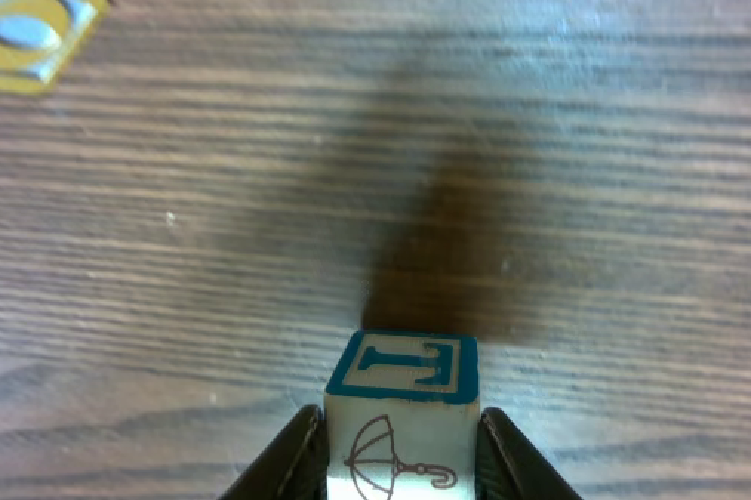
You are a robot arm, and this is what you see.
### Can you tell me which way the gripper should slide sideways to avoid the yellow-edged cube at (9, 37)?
Right.

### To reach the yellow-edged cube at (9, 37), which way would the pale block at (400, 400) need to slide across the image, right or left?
Left.

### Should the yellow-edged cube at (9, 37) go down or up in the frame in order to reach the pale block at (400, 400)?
Down.

